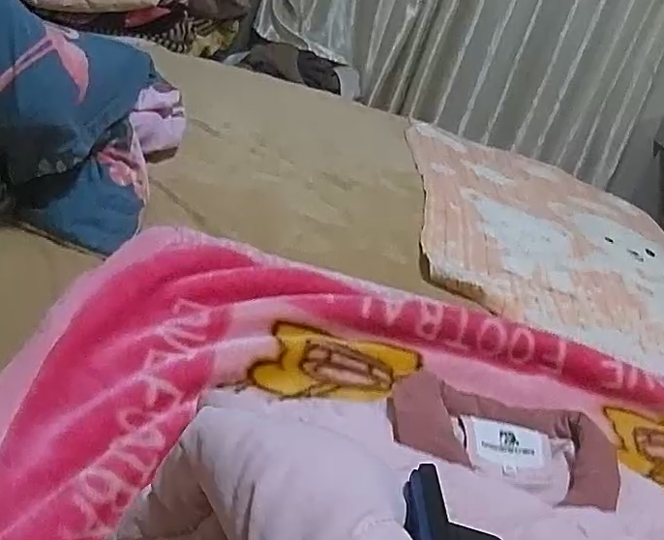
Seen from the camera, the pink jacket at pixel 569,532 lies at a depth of 378 mm.
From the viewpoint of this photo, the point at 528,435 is 545 mm away.
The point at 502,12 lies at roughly 2431 mm from the camera.
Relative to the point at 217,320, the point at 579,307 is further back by 306 mm.
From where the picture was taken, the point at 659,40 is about 2376 mm away.
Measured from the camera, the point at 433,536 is 87 mm away.
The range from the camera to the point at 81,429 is 436 mm.
